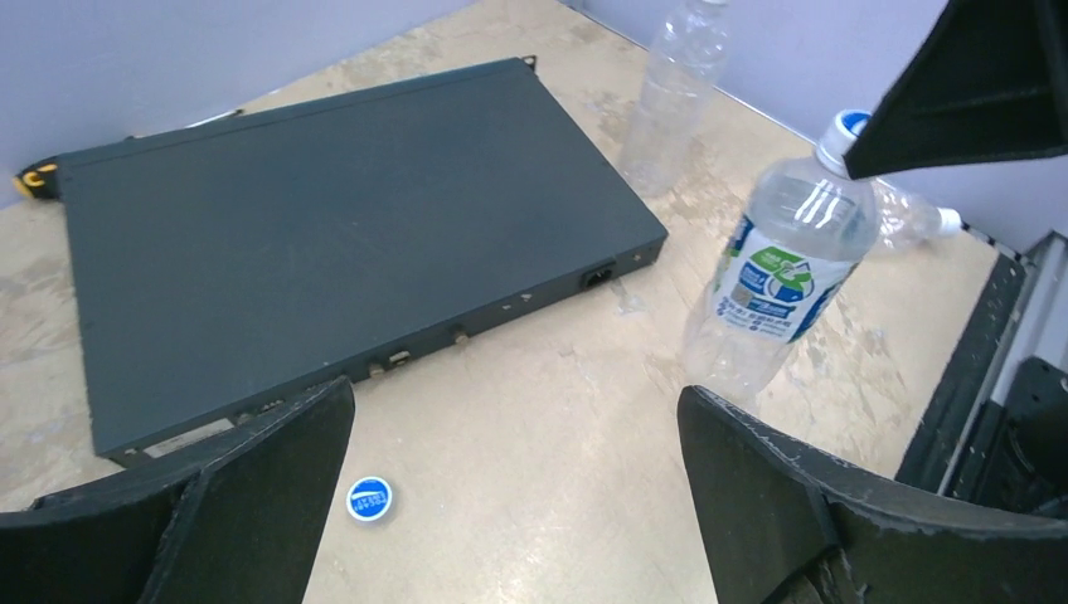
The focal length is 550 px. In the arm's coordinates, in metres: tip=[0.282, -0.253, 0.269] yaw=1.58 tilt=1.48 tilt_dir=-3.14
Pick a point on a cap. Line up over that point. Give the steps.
Cap: pixel (850, 120)
Spot straight below the gripper: (493, 574)
Error right in the picture ≈ 0.154 m
Error up in the picture ≈ 0.155 m
Picture right, in the arm's axes = (cos(yaw), sin(yaw)) = (cos(1.58), sin(1.58)) = (-0.009, 1.000)
Picture up, in the arm's axes = (-sin(yaw), cos(yaw)) = (-1.000, -0.009)
Move = error right · picture right + error up · picture up = 0.154 · (-0.009, 1.000) + 0.155 · (-1.000, -0.009) = (-0.156, 0.153) m
Target = tip + move = (0.282, -0.253) + (-0.156, 0.153) = (0.126, -0.100) m
Distance to move = √((-0.156)² + 0.153²) = 0.219 m
Lined up before the move (within 0.02 m)? 0.219 ≥ 0.02, so no
